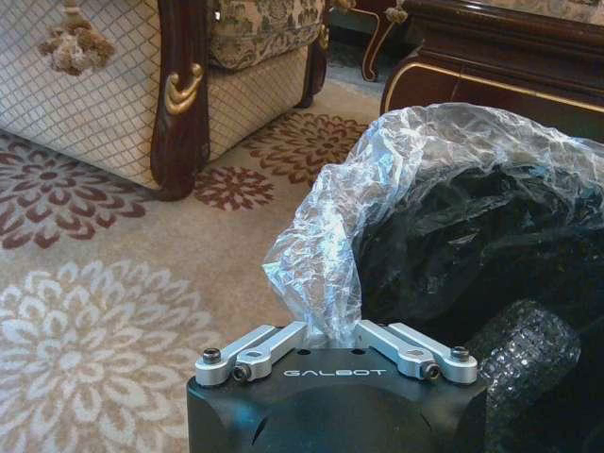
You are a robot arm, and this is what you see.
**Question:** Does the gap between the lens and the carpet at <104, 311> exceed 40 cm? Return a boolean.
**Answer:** True

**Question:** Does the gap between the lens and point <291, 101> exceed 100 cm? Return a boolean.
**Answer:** True

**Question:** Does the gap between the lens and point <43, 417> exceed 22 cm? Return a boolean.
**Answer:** True

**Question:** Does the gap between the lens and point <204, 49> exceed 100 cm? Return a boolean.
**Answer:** False

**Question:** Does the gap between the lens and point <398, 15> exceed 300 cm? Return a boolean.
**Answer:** False

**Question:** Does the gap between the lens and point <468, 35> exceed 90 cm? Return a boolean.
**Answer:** False

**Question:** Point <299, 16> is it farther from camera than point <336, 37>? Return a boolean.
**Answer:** False

